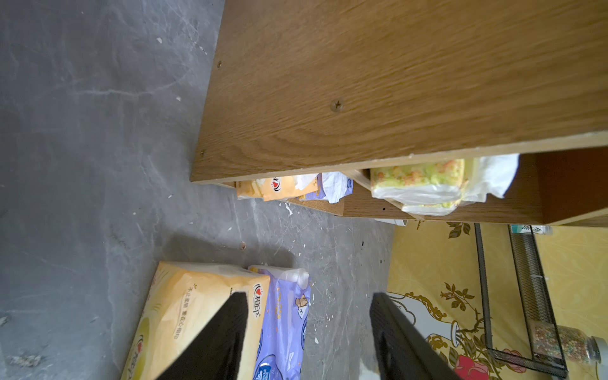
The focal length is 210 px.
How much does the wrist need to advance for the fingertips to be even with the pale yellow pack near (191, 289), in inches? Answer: approximately 2.0 inches
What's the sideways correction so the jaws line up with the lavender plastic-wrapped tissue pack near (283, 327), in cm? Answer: left by 2.5 centimeters
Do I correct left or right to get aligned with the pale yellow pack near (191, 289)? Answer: left
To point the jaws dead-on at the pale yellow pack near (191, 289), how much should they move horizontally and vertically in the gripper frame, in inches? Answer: left by 3.5 inches; down by 2.2 inches
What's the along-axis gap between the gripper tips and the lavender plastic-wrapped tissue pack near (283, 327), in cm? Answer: approximately 8.5 centimeters
